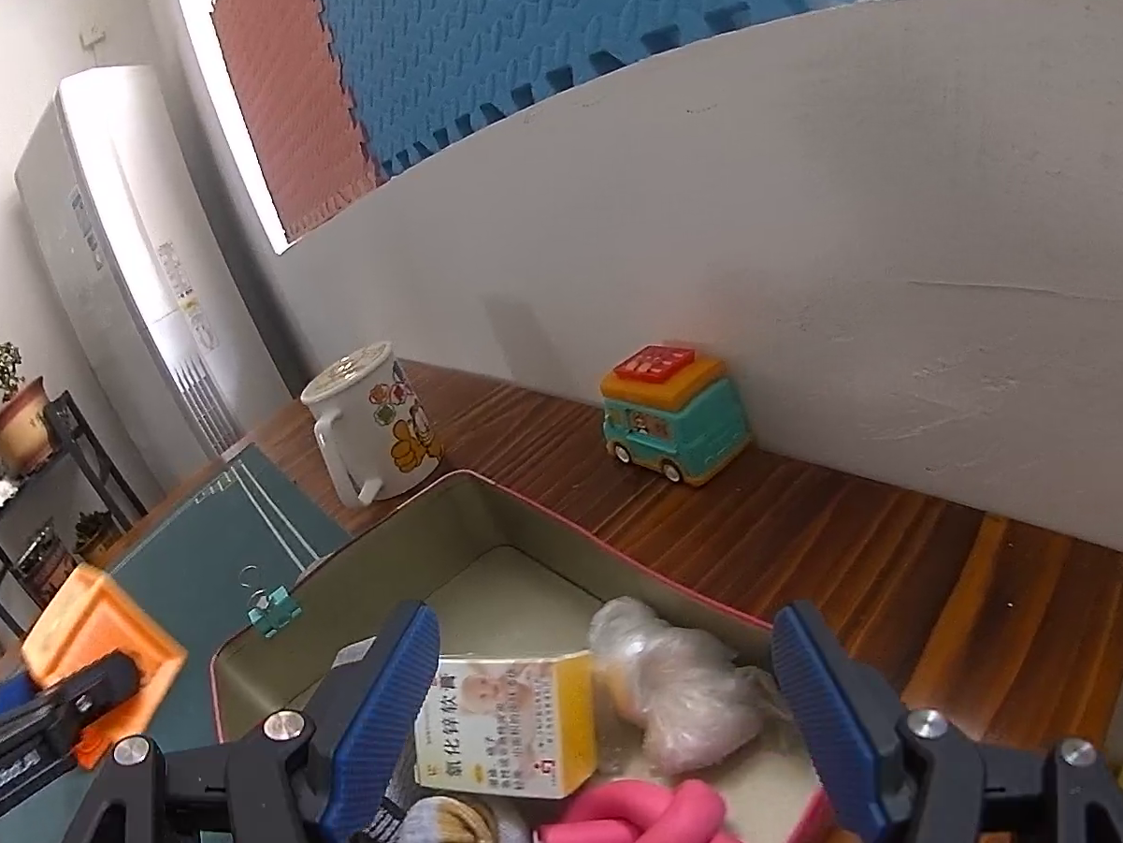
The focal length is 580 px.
If the lens is focused on the white cartoon mug, should I tell the photographer to turn the focus farther or nearer to sharpen the pink knotted tube? Answer: nearer
If the pink knotted tube is ranked as more distant from the camera than the white cartoon mug, is that ranking correct or wrong? Answer: wrong
Suppose you stand behind the camera facing the same way. Which shoulder, right or left, is the teal binder clip farther from? Answer: right
In pixel coordinates with the origin at the top-left and y increasing downward, which has the larger y value: the white cartoon mug or the pink knotted tube? Answer: the pink knotted tube
If the picture loses rows of pixels from its bottom, does the teal toy bus outlast the teal binder clip? Answer: yes
Which way should the camera pan to bring the teal binder clip to the centre of the view, right or left? Answer: left
